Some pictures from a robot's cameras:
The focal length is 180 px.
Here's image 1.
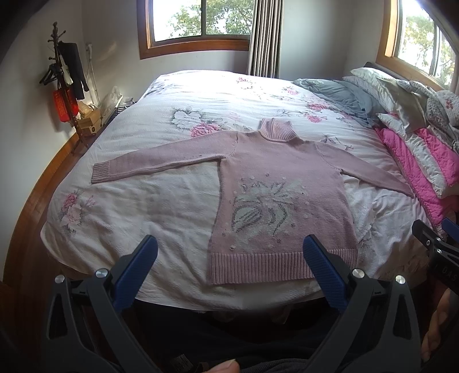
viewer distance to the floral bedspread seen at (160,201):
45.8 centimetres
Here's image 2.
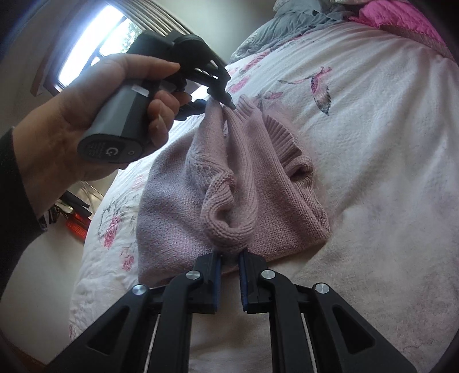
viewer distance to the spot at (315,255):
11.5 centimetres
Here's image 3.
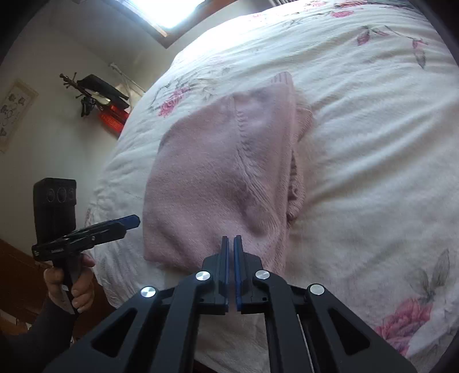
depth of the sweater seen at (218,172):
18.7 centimetres
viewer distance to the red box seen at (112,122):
177.5 centimetres
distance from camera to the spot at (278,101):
17.4 centimetres
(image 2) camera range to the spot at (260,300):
6.6 centimetres
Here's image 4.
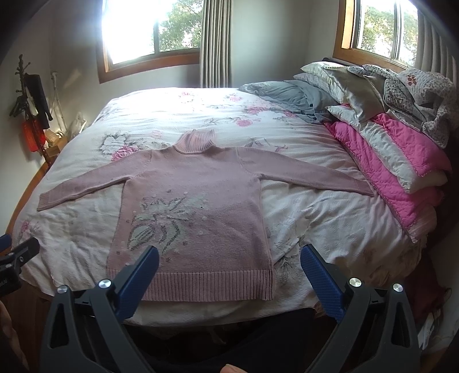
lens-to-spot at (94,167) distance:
54.7 centimetres
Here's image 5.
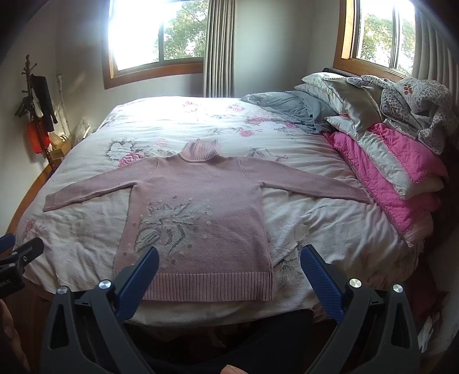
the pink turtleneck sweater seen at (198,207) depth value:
53.5 centimetres
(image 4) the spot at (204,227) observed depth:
45.6 centimetres
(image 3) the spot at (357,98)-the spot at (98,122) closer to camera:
the spot at (357,98)
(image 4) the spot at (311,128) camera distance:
77.9 centimetres
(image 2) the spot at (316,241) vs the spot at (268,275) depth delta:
4.1 centimetres
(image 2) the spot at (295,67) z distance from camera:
25.4 centimetres
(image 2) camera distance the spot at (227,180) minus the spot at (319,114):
-6.0 centimetres
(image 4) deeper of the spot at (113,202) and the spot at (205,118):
the spot at (205,118)
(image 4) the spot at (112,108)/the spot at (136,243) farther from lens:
the spot at (112,108)
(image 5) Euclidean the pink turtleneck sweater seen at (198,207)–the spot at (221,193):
9.3 centimetres
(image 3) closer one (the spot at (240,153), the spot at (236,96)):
the spot at (240,153)
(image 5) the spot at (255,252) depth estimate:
44.6 centimetres
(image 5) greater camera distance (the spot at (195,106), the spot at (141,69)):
the spot at (141,69)
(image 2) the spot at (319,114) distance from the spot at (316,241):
16.4 centimetres
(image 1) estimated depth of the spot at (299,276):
39.5 centimetres
